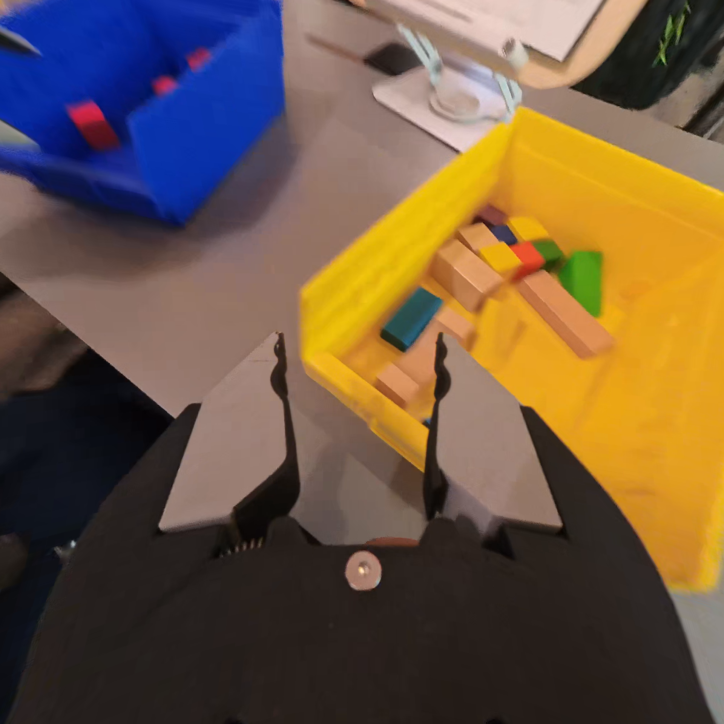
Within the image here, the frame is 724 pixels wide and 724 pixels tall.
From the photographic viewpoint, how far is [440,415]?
0.086 m

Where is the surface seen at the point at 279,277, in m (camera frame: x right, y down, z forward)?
(-0.081, -0.083, 0.299)

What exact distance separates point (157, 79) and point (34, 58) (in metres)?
0.152

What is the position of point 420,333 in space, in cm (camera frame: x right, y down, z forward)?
(5.1, -2.5, 26.8)

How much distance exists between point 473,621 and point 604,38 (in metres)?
0.434

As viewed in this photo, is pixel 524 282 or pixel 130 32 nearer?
pixel 524 282

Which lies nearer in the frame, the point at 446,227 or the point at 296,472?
the point at 296,472

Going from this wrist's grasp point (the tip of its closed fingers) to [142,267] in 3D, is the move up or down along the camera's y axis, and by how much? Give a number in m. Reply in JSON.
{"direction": "up", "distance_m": 0.077}

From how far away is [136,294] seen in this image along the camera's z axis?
0.280 metres

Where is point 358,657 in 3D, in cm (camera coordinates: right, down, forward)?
(0.0, 4.0, 4.1)

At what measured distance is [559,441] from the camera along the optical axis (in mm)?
79

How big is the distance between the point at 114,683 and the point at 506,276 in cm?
33.6

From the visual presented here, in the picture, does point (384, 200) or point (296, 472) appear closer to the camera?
point (296, 472)

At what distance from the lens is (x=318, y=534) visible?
0.672 feet

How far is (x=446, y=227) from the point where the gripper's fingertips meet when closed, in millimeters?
190

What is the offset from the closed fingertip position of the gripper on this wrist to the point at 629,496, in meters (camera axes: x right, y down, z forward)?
(0.150, 0.089, 0.017)

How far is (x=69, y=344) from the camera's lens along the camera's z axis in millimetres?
414

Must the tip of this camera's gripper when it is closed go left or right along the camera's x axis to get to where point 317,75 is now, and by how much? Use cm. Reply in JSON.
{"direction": "left", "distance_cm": 6.9}

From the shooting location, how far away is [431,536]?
0.189 feet

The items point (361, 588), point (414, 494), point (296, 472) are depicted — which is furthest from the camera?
point (414, 494)

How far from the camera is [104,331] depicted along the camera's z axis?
26.1 cm

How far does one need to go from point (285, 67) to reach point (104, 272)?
1.450 ft

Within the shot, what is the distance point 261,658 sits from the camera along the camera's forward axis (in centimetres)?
4.1

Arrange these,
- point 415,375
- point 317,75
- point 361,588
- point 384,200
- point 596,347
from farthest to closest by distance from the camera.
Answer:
1. point 317,75
2. point 384,200
3. point 596,347
4. point 415,375
5. point 361,588

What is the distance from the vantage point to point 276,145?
391 millimetres

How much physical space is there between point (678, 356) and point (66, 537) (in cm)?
43.6

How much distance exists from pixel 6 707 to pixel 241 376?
0.768 ft
